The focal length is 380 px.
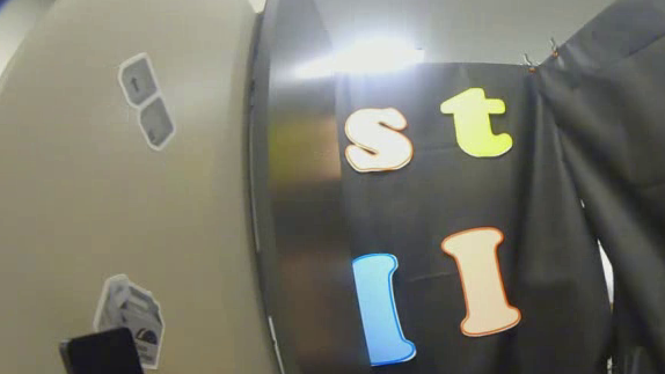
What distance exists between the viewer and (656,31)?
1.804 ft

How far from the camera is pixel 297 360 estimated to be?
0.852 feet

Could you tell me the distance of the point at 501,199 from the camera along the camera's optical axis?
96.4 cm

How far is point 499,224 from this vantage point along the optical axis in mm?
931

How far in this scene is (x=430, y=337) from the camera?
819 millimetres

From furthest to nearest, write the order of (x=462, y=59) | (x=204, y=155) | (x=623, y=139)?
(x=462, y=59)
(x=623, y=139)
(x=204, y=155)

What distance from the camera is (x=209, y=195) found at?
24.3 centimetres

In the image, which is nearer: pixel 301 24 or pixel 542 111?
pixel 301 24

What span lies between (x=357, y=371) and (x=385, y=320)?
409 mm

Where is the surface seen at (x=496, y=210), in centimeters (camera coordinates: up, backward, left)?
(-6.3, -95.1, -44.9)

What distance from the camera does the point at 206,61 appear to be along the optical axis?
0.259 metres

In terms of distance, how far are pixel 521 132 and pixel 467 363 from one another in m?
0.817

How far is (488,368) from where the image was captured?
2.518 ft

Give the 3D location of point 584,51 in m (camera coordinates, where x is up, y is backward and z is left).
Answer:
(0.519, -0.867, -0.684)

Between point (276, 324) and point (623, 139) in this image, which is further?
point (623, 139)

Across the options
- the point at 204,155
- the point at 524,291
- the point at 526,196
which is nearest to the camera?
the point at 204,155

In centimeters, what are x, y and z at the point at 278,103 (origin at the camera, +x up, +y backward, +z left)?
(9.1, -34.7, 5.5)

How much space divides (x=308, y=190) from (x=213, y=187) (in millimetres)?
169

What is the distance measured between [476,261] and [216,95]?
83.1cm

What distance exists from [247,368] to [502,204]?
0.916 meters

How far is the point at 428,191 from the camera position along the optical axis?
98.8cm

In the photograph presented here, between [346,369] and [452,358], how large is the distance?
21.74 inches

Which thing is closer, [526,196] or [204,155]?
[204,155]
